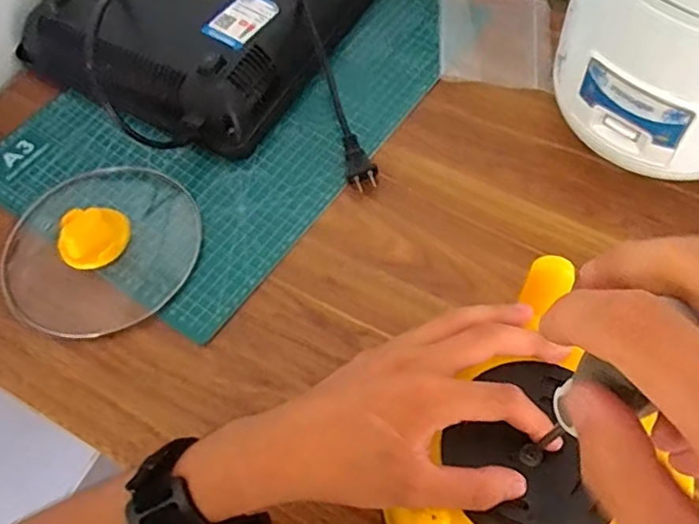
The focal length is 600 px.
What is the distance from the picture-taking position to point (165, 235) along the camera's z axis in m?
0.54

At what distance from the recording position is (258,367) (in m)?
0.47

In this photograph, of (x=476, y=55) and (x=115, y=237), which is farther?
(x=476, y=55)

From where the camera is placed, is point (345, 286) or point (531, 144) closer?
point (345, 286)

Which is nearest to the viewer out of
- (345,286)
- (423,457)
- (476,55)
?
(423,457)

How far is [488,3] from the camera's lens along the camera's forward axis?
2.064 feet

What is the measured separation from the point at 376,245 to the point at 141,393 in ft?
0.71

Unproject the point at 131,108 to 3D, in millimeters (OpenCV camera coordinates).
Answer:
(-206, -147, 608)

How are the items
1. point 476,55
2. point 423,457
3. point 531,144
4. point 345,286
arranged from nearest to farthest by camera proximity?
point 423,457 < point 345,286 < point 531,144 < point 476,55

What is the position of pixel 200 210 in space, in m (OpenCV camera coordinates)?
(-0.129, -0.045, 0.550)

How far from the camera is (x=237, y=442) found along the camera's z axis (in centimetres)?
30.1

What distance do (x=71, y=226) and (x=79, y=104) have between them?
0.16 metres

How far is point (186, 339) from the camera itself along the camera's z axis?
19.36 inches

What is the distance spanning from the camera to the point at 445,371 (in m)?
0.30

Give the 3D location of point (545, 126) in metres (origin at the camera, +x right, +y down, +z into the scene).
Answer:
(0.185, -0.128, 0.552)

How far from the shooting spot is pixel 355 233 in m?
0.52

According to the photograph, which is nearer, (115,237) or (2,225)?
(115,237)

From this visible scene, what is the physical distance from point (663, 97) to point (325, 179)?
0.28 metres

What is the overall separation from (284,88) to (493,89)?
20.1 cm

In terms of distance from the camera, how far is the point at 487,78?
0.59 metres

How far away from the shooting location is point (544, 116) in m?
0.56

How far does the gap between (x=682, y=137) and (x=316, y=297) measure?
1.018ft

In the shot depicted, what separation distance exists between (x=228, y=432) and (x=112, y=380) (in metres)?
0.21
